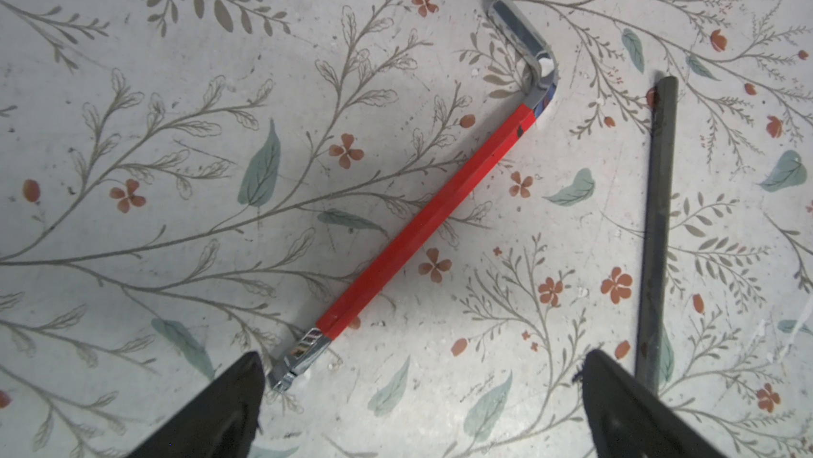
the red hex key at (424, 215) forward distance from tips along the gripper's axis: 58 millimetres
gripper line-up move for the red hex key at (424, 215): right 2 millimetres / up 14 millimetres
